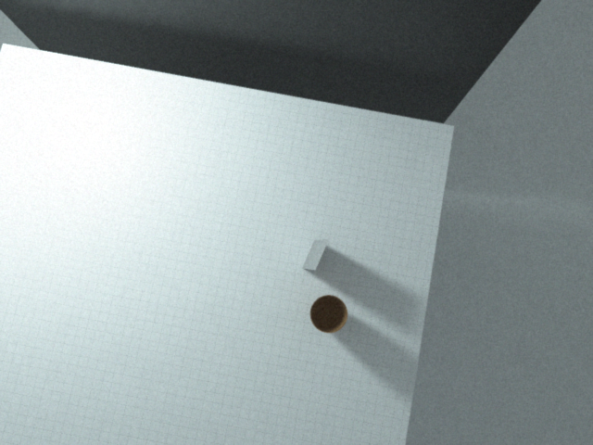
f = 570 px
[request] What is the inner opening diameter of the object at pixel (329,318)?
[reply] about 69 millimeters
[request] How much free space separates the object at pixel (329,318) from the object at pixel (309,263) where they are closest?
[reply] about 50 millimeters
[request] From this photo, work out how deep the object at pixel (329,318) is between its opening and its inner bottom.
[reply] about 90 millimeters
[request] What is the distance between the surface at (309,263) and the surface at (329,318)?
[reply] about 124 millimeters
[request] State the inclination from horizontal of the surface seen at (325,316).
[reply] about 0°
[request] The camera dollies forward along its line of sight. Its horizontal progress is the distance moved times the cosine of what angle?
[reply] about 81°
